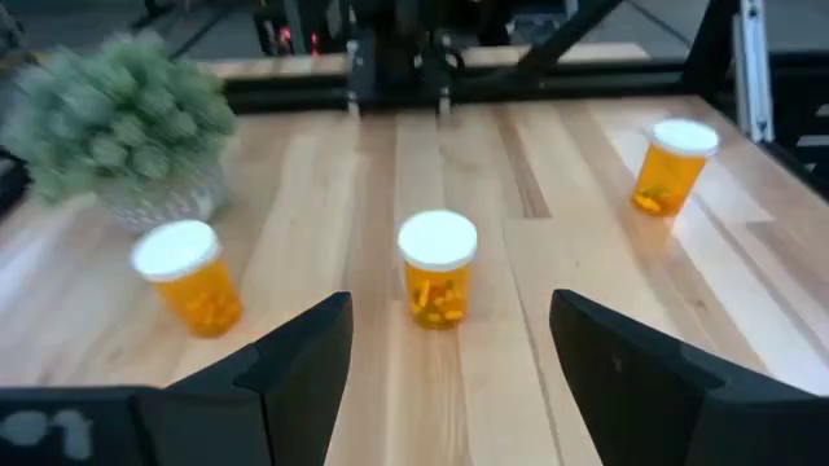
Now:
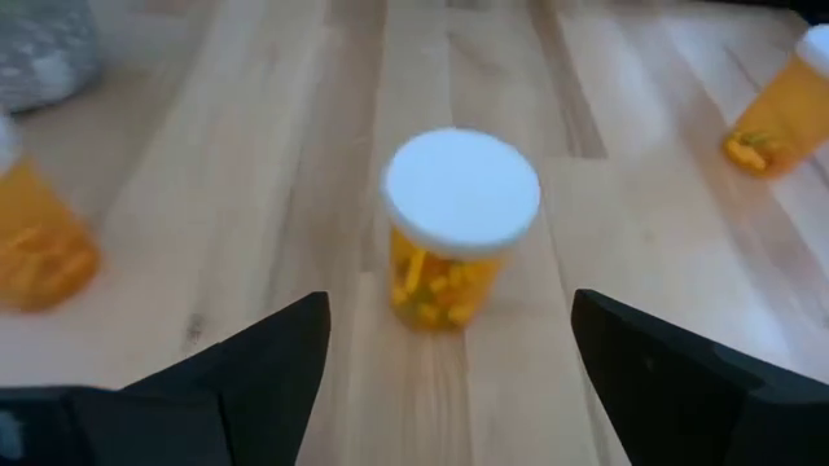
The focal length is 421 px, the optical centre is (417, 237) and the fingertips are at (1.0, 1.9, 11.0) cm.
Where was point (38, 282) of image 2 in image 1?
[215, 320]
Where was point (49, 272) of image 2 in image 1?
[219, 314]
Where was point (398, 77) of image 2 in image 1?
[406, 181]
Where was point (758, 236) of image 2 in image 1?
[655, 255]
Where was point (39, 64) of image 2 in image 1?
[200, 203]
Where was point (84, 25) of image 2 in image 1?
[219, 176]
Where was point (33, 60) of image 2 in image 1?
[197, 201]
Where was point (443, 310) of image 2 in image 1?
[442, 315]
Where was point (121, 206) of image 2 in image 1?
[247, 280]
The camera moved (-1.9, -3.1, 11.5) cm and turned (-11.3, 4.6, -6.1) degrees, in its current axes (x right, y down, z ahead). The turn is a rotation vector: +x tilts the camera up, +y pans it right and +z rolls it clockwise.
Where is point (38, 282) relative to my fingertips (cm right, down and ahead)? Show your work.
Same point in image 1: (215, 320)
Lens distortion: small
Corrected for the turn = (215, 320) rotated by (11.3, -4.6, 6.1) degrees = (171, 214)
Disparity in x = 171 − 38 = 133 px
Pixels from centre = 171 − 417 = -246 px
Depth = (focal length × move right − pixels from centre × move ahead) ÷ disparity = (421 × (-1.9) − (-246) × 11.5) ÷ 133 = (-799.9 − (-2829)) ÷ 133 = 2029.1 ÷ 133 = 15.3 cm
Right of the camera ≈ -14.0 cm
Down from the camera ≈ 1.7 cm
Offset = (right, down, depth) − fingertips = (-14.0, 1.7, 15.3) − (1.0, 1.9, 11.0) = (-15.0, -0.2, 4.3) cm
If I closed now, would that point be between the fingertips? no
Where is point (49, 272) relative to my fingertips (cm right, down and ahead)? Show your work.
Same point in image 1: (219, 314)
Lens distortion: small
Corrected for the turn = (219, 314) rotated by (11.3, -4.6, 6.1) degrees = (176, 208)
Disparity in x = 176 − 49 = 127 px
Pixels from centre = 176 − 417 = -241 px
Depth = (focal length × move right − pixels from centre × move ahead) ÷ disparity = (421 × (-1.9) − (-241) × 11.5) ÷ 127 = (-799.9 − (-2771.5)) ÷ 127 = 1971.6 ÷ 127 = 15.5 cm
Right of the camera ≈ -13.8 cm
Down from the camera ≈ 1.3 cm
Offset = (right, down, depth) − fingertips = (-13.8, 1.3, 15.5) − (1.0, 1.9, 11.0) = (-14.8, -0.6, 4.5) cm
If I closed now, would that point be between the fingertips? no
